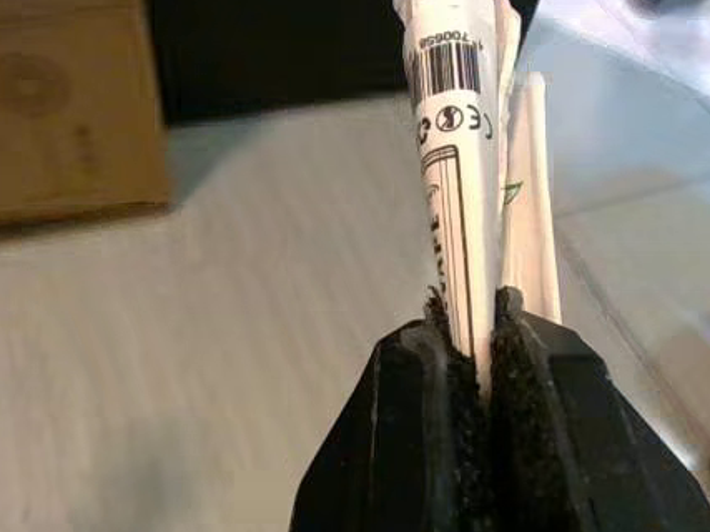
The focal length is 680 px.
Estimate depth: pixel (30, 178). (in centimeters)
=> 85.0 cm
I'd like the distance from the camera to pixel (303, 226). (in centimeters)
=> 95.4 cm
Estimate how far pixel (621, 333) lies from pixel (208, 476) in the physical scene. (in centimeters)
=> 58.0 cm
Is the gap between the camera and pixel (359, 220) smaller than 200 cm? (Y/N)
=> Y
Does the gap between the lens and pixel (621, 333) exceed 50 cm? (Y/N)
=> Y
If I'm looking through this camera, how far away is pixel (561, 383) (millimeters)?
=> 69 mm
